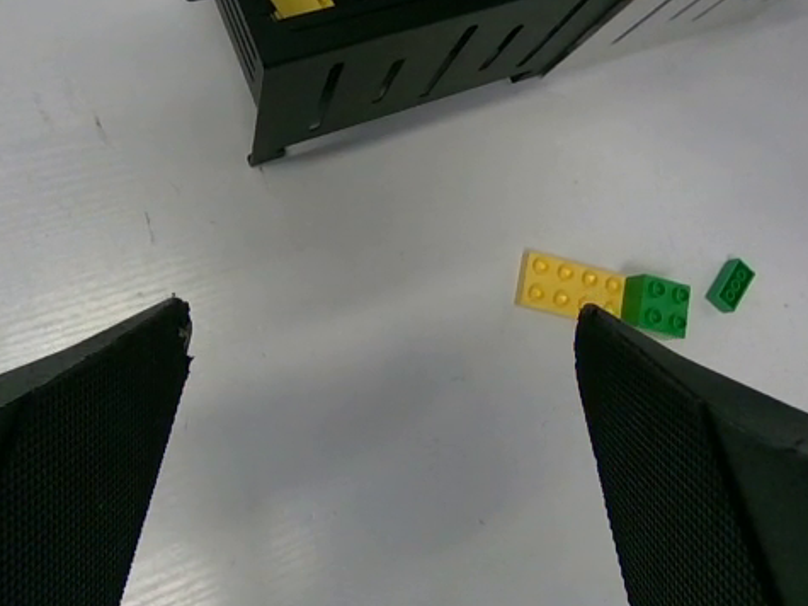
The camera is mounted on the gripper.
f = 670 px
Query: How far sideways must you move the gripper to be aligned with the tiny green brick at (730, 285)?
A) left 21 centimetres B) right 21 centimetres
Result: B
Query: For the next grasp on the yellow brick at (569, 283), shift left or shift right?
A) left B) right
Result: B
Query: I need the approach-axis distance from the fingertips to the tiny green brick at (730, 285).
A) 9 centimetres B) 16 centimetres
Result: B
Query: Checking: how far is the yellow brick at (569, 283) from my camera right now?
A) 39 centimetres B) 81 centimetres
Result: A
